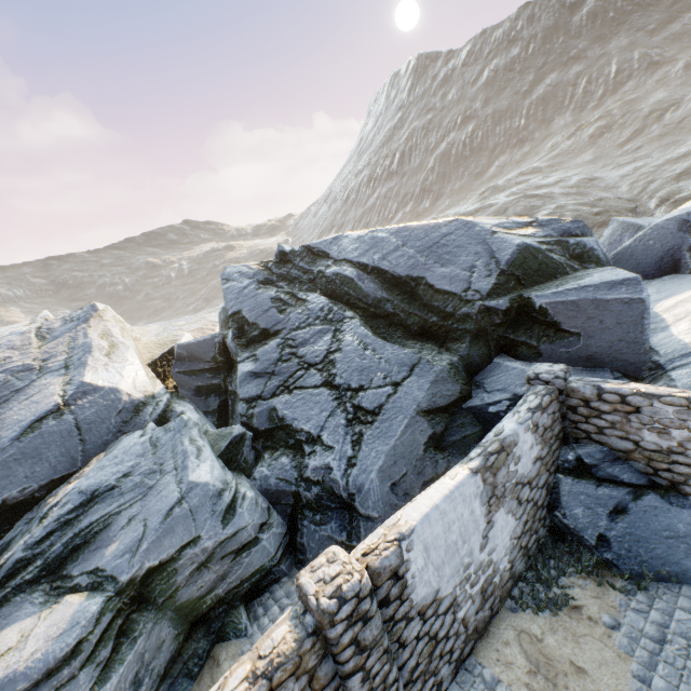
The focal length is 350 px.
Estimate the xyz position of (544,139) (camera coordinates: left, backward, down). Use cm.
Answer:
(-3299, -5722, -3406)

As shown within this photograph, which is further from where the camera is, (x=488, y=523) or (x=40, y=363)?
(x=40, y=363)

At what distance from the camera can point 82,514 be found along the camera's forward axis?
7.68 meters

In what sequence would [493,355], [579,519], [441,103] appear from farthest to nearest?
[441,103]
[493,355]
[579,519]

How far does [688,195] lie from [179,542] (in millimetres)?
34390

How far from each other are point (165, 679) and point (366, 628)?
16.0 ft

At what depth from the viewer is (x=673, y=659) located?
504 centimetres

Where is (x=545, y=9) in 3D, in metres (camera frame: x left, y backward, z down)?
(-38.66, -66.69, -64.92)

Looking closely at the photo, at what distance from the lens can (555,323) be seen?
29.3 ft

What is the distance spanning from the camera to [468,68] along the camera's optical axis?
76.8 meters

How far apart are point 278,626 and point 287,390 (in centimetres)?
608

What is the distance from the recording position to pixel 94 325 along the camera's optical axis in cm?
1425

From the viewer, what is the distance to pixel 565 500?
694cm

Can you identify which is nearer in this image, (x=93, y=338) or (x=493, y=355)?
(x=493, y=355)

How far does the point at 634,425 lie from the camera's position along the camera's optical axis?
6.44 metres

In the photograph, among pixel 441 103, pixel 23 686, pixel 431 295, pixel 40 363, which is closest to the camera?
pixel 23 686

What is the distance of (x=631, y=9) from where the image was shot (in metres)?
57.6

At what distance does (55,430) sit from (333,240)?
1072 cm

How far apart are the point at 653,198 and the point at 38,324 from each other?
39920mm

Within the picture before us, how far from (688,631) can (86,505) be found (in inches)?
448

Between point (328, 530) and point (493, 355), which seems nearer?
point (328, 530)

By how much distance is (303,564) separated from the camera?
8.16m

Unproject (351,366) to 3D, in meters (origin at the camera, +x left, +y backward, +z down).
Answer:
(-0.16, -9.35, 0.57)
